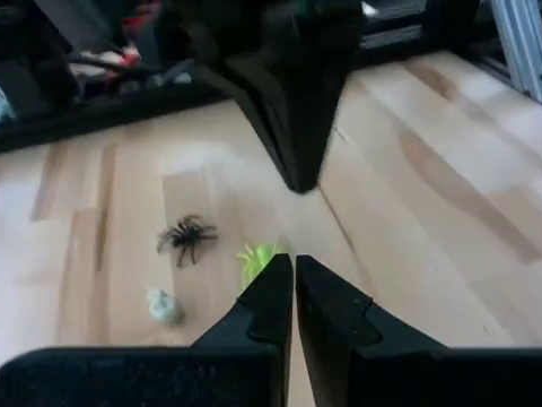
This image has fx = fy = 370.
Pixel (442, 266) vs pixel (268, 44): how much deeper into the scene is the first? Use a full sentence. Relative to the camera, pixel (442, 266) is deeper than pixel (268, 44) by 1.6 inches.
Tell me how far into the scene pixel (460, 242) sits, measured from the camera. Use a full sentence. The camera is separated from pixel (460, 242) by 7.3 inches.
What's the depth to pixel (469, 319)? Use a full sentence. Pixel (469, 319) appears at a camera distance of 6.2 inches.
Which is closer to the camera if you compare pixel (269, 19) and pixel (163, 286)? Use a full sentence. The nearer to the camera, of pixel (269, 19) and pixel (163, 286), is pixel (269, 19).
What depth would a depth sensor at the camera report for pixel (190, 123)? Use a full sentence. The depth of pixel (190, 123) is 11.6 inches.
